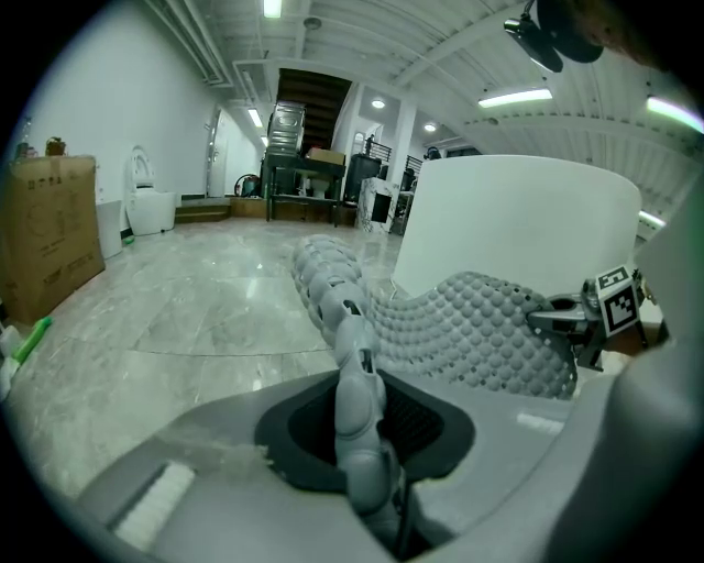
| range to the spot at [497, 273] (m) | 0.357 |
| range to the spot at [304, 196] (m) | 2.201 |
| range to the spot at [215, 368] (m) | 0.246 |
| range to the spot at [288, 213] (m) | 2.374 |
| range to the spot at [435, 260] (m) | 0.568 |
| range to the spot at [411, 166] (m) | 6.886 |
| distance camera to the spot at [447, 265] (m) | 0.518 |
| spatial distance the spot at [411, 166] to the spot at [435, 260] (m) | 8.881 |
